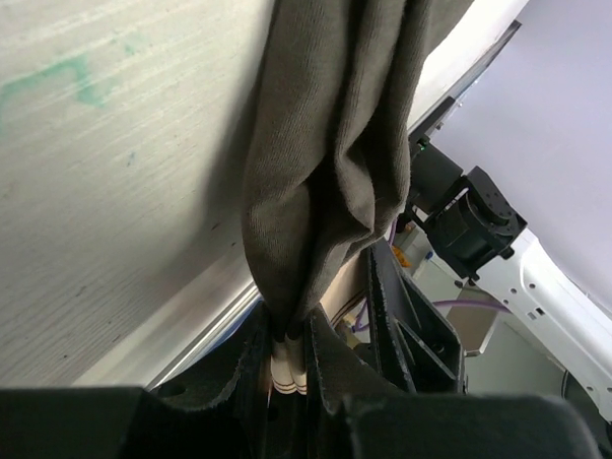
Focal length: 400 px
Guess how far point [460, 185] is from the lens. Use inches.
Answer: 16.0 inches
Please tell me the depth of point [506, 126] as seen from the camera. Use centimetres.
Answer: 64.8 centimetres
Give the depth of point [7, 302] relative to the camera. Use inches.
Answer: 2.7 inches
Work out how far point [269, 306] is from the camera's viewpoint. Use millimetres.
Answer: 128 millimetres
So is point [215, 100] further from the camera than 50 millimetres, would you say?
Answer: Yes
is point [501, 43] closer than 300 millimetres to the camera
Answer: No
